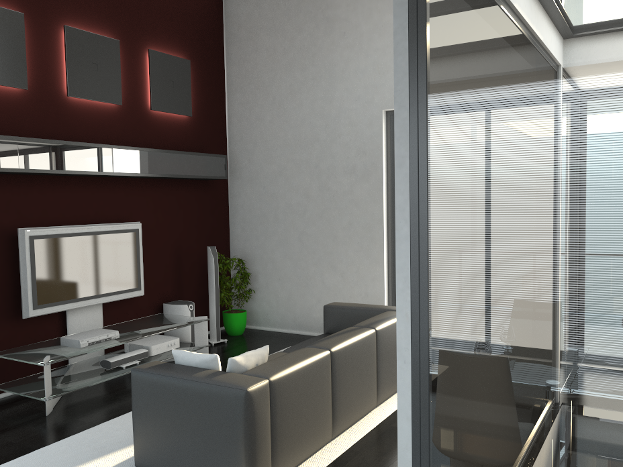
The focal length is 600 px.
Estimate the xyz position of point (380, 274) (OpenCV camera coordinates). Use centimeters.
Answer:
(81, 48, 695)

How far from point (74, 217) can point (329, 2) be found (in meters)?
3.83

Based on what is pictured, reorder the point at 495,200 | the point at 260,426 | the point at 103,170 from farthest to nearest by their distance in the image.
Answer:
the point at 103,170, the point at 260,426, the point at 495,200

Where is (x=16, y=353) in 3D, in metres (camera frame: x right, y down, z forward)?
(-2.54, 1.03, 5.06)

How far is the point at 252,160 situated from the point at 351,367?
4.10 metres

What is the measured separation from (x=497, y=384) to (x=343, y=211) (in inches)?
212

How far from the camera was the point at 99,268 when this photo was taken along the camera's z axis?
233 inches

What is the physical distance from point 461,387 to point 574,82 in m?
0.96

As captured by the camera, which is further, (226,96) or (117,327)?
(226,96)

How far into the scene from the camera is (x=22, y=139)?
5.06 metres

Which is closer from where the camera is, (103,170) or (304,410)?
(304,410)

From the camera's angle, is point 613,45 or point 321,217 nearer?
point 613,45

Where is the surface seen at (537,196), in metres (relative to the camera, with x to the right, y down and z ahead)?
(0.65, -0.11, 1.74)

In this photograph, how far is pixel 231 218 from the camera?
315 inches

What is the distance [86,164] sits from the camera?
5.65 metres

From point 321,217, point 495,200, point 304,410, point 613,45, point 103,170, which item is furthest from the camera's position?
point 321,217

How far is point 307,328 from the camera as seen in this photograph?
24.6ft

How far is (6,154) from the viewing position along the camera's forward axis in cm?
494

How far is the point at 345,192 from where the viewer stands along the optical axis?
7.12m

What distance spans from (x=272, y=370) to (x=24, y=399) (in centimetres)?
284

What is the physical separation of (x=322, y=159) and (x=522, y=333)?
563 cm

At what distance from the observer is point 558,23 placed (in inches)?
66.3

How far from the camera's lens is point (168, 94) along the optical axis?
6.94 m
